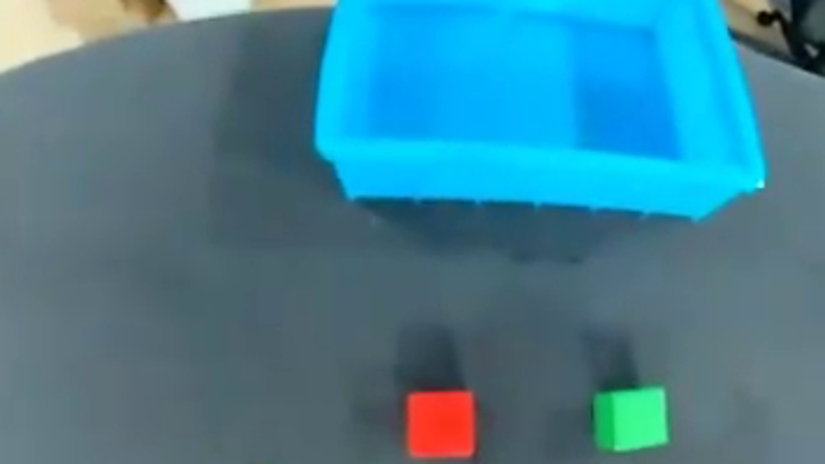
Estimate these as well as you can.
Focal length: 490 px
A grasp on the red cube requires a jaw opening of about three centimetres.
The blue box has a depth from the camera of twenty-three centimetres.
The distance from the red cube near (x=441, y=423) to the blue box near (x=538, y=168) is thirteen centimetres.
